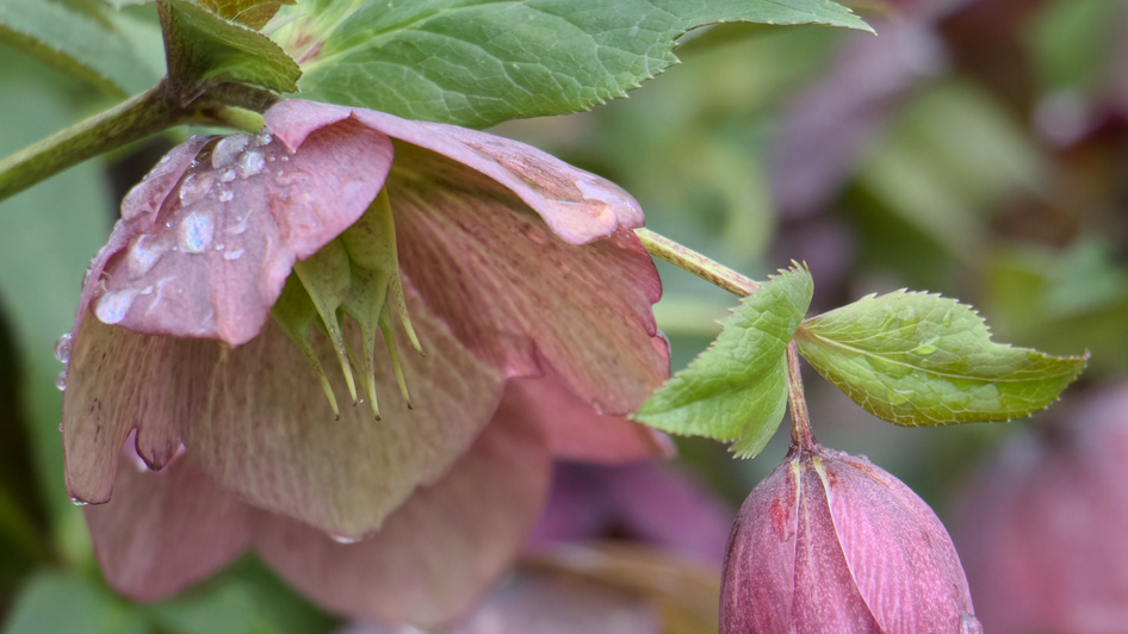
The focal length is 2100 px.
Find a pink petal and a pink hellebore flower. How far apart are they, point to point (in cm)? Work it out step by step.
Pink petal: pixel (332, 451), depth ≈ 21.4 cm
Pink hellebore flower: pixel (341, 303), depth ≈ 19.7 cm
Offset in the image plane ≈ 1.4 cm
Depth offset = 21.4 − 19.7 = 1.7 cm
Total distance = √(offset in the image plane² + depth offset²) = √(1.4² + 1.7²) = 2.2 cm
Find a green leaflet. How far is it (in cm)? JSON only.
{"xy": [550, 16], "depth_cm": 19.7}
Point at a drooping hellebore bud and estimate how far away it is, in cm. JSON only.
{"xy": [842, 594], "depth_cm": 19.1}
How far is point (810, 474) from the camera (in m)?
0.196
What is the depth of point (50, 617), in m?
0.262
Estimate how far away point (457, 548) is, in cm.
23.4
